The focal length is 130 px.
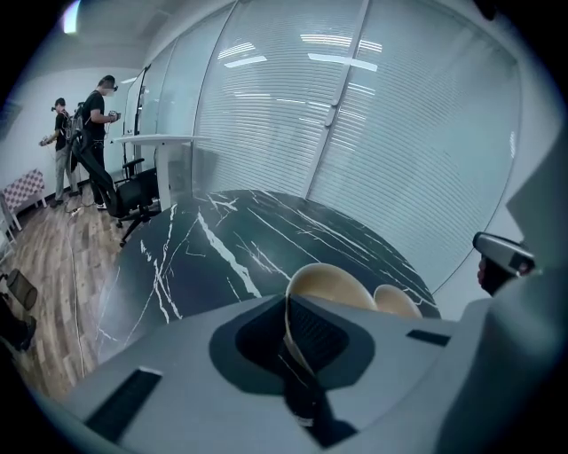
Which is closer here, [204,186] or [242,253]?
[242,253]

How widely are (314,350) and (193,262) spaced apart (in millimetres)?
204

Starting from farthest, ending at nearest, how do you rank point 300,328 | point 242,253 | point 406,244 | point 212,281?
point 406,244 → point 242,253 → point 212,281 → point 300,328

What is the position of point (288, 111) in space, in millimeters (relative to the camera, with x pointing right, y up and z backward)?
(20, 611, -574)

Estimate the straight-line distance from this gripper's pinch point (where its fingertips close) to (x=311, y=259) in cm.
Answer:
17.3

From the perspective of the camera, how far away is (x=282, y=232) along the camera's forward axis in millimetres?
330

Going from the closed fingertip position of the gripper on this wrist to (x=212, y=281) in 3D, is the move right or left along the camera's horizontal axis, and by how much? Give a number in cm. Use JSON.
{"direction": "left", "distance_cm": 11.2}

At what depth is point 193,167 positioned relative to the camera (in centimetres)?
103.9

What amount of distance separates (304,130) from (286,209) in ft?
1.499

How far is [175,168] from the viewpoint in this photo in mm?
1170

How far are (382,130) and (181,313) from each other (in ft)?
2.789

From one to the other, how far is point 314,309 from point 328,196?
0.679 m

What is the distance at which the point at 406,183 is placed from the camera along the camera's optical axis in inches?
19.29

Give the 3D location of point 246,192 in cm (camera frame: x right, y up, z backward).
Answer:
(-14.6, 13.1, -48.8)

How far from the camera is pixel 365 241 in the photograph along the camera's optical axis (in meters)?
0.422

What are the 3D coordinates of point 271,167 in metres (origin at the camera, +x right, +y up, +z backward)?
(-0.081, 0.355, -0.746)

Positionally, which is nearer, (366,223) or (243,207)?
(243,207)

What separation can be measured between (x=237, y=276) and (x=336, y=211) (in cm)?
54.2

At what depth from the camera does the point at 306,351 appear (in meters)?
0.078

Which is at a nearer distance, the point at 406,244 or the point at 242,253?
the point at 242,253

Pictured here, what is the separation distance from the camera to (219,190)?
1.005 metres

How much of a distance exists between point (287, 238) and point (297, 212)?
17.4cm

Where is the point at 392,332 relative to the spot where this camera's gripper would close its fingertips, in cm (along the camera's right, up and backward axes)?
(3.9, 0.7, 7.0)

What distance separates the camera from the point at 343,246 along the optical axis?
35.2cm

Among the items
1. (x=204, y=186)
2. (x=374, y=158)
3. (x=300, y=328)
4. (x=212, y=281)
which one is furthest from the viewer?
(x=204, y=186)

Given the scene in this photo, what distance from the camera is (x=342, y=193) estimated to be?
650mm

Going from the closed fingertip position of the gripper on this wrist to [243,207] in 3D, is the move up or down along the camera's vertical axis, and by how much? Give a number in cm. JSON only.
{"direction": "up", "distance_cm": 11.1}
